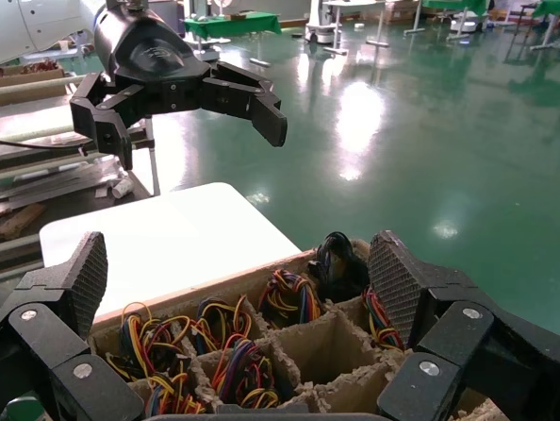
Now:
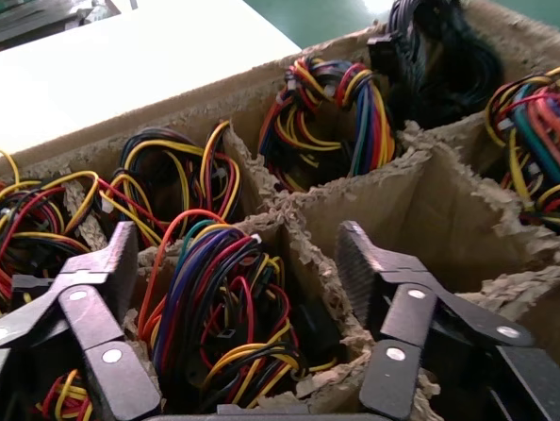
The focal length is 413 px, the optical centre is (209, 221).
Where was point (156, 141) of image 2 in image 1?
[214, 303]
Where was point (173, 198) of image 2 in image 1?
[217, 331]
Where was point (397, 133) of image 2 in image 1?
[321, 304]
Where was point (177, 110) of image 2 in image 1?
[221, 288]
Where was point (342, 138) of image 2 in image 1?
[298, 305]
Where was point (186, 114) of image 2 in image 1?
[225, 290]
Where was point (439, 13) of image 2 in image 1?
[342, 247]
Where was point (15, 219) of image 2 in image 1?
[153, 336]
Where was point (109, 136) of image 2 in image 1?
[190, 299]
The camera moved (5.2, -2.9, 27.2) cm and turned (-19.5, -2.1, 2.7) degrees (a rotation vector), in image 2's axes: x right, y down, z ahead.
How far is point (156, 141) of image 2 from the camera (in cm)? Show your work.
Same point in image 1: (214, 303)
Lens distortion: small
Without the rotation = (214, 303) rotated by (19.5, 2.1, -2.7) degrees = (230, 160)
Disparity in x = 230 - 156 = 74 px
Pixels from centre = 230 - 209 = 21 px
Depth = (focal length * move right - pixels from centre * move ahead) / disparity = (413 * 5.2 - 21 * 27.2) / 74 = (2147.6 - 571.2) / 74 = 1576.4 / 74 = 21.3 cm
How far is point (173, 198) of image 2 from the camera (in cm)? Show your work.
Same point in image 1: (217, 331)
Lens distortion: small
Without the rotation = (217, 331) rotated by (19.5, 2.1, -2.7) degrees = (234, 187)
Disparity in x = 234 - 173 = 61 px
Pixels from centre = 234 - 209 = 25 px
Depth = (focal length * move right - pixels from centre * move ahead) / disparity = (413 * 5.2 - 25 * 27.2) / 61 = (2147.6 - 680) / 61 = 1467.6 / 61 = 24.1 cm
